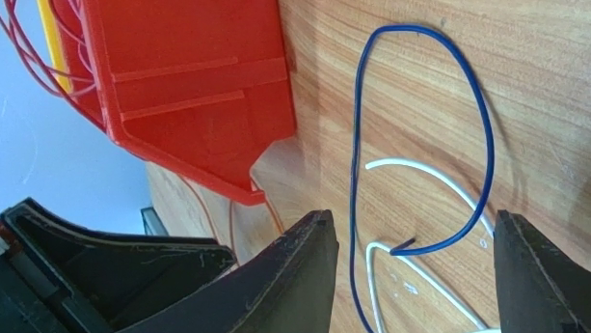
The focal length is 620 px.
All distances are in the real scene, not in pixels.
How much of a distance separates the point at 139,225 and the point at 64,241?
478mm

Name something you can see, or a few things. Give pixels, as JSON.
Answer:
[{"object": "blue cable", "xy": [489, 135]}]

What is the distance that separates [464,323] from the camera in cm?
19.6

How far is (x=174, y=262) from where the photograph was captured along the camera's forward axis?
0.380m

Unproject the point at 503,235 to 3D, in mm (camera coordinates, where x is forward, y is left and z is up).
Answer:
(119, -42, -14)

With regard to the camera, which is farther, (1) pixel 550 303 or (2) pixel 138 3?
(2) pixel 138 3

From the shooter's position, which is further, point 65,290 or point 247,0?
point 65,290

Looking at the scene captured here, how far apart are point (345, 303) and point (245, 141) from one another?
8.6 cm

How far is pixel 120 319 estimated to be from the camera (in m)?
0.362

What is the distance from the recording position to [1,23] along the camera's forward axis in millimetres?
679

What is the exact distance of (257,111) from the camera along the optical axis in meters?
0.279

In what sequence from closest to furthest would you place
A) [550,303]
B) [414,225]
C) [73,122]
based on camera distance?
1. [550,303]
2. [414,225]
3. [73,122]

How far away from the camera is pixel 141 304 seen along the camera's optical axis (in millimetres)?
369

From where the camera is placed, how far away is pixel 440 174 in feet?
0.594

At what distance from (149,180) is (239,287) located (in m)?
0.645

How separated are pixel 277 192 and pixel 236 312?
250 millimetres

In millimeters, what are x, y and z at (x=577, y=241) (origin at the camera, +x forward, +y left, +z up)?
(141, -68, -18)

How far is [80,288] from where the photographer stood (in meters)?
0.353
